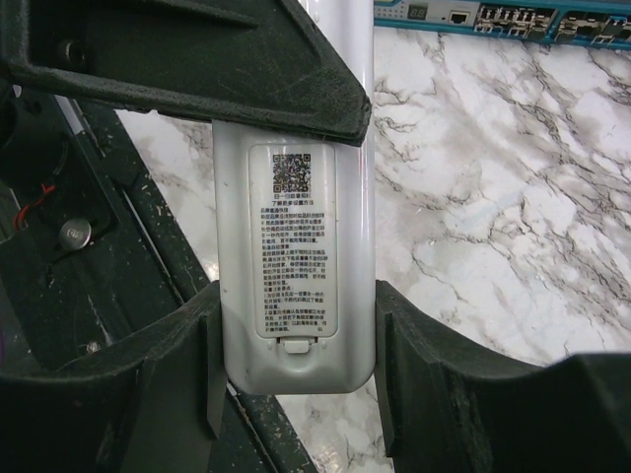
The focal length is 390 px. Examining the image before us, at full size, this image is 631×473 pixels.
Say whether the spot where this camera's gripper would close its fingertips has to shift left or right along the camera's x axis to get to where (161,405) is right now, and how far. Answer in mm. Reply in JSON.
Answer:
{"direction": "left", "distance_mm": 25}

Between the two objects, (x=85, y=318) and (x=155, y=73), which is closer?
(x=155, y=73)

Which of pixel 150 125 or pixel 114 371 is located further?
pixel 150 125

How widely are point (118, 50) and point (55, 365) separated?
31.1cm

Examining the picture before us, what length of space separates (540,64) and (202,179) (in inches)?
12.29

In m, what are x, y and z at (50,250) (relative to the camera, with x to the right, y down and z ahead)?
(-0.236, 0.011, 0.338)

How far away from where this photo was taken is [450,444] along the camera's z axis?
0.064 meters

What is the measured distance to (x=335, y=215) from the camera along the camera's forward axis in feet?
0.362

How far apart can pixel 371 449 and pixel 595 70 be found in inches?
14.08

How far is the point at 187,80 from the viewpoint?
0.096 metres

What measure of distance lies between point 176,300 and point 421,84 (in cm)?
28.1

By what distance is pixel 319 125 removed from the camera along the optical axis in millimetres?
96

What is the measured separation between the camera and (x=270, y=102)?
0.096 meters

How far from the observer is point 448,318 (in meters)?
0.289

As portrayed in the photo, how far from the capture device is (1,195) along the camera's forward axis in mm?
362

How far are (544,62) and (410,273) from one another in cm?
22.2

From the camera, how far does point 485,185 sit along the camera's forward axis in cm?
31.1

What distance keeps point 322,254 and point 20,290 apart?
0.346 m

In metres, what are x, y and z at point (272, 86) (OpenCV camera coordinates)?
(-0.011, -0.038, 0.096)

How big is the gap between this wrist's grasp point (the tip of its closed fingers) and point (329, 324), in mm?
38

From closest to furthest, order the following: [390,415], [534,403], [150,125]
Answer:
[534,403]
[390,415]
[150,125]

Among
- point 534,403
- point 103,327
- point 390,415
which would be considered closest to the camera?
point 534,403

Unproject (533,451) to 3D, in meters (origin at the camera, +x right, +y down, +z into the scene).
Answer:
(0.025, 0.024, 0.044)

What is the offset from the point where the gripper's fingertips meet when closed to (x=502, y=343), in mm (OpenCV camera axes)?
(140, 57, 131)

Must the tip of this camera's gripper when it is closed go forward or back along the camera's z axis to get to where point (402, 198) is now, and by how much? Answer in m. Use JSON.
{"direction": "forward", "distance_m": 0.167}

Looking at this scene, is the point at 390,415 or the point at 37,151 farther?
the point at 37,151

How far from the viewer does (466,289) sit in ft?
0.960
